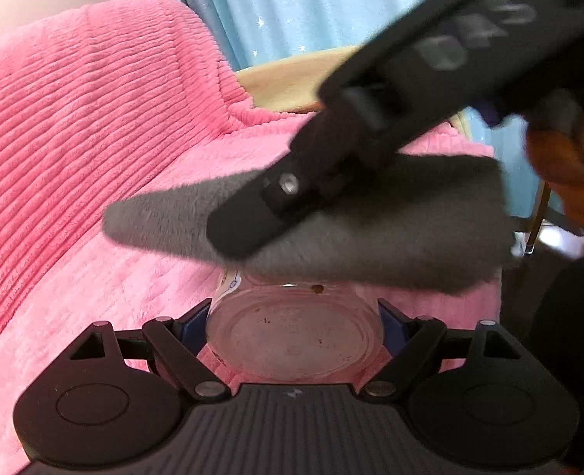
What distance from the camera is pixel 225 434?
4.6 cm

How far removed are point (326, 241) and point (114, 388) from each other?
75 millimetres

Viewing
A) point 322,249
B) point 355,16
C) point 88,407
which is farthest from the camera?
point 355,16

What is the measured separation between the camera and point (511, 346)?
6.6 centimetres

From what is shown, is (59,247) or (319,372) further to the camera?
(59,247)

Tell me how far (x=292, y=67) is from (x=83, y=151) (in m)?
0.424

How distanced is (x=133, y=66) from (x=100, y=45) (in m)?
0.088

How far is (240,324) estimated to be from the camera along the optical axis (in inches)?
4.56

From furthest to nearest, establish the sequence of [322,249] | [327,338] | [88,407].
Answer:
[327,338] → [322,249] → [88,407]

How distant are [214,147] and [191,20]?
0.328m

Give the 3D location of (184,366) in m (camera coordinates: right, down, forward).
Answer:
(-0.029, 0.035, 0.070)

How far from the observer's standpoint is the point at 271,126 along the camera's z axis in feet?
1.732

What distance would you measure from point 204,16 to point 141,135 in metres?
0.360

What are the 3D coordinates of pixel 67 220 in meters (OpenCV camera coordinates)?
(-0.372, -0.028, 0.379)

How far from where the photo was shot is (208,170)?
465mm

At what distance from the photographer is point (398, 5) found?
1.444ft

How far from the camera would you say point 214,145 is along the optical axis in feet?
1.842

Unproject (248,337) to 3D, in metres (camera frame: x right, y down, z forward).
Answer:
(-0.018, 0.042, 0.117)

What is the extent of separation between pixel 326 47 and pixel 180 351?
26.68 inches

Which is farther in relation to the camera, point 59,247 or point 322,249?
point 59,247

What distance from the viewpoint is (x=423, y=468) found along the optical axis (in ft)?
0.116

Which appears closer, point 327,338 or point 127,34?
point 327,338

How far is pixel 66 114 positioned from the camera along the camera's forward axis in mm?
347
